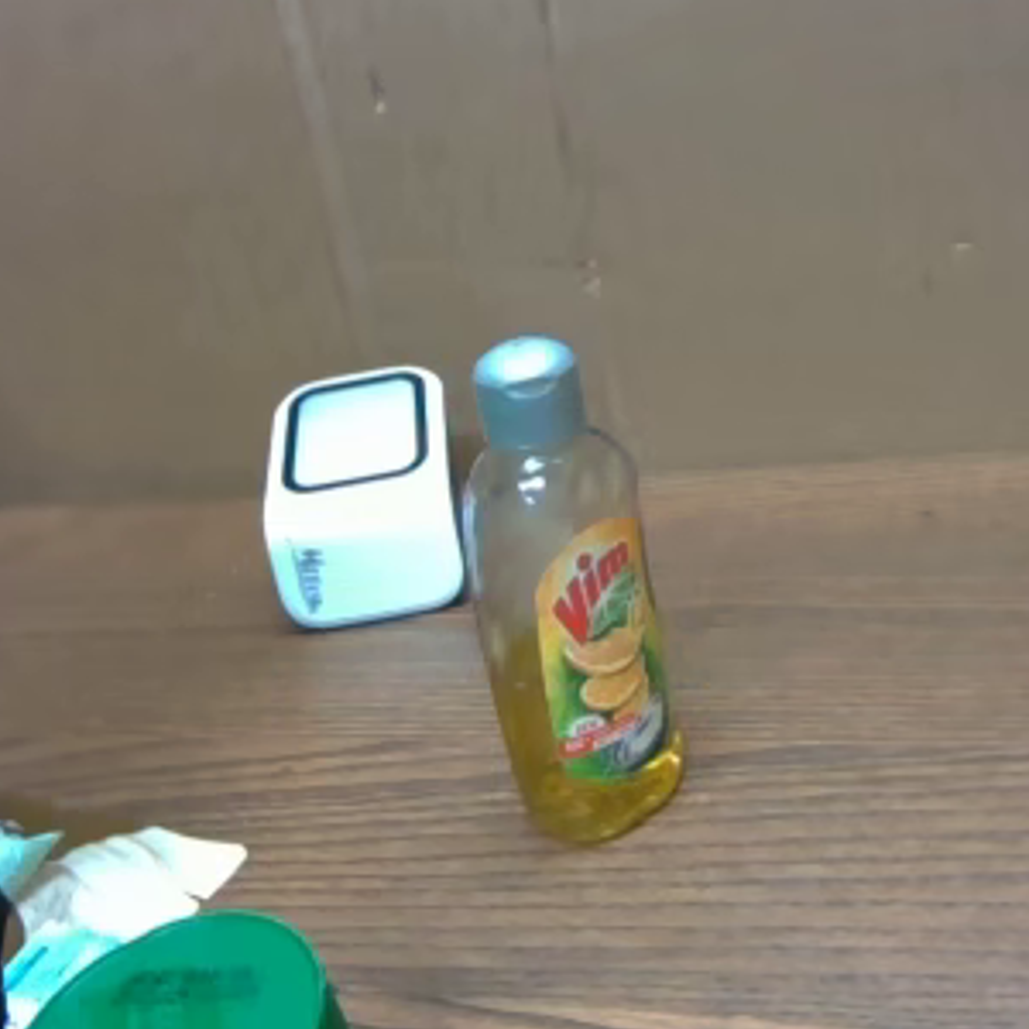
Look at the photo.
(1) Looking at this photo, what's the depth of the yellow bottle at pixel [550, 499]?
Solution: 330 mm
(2) In this image, is the yellow bottle at pixel [550, 499] narrower than 100 mm? (Y/N)
Solution: Y
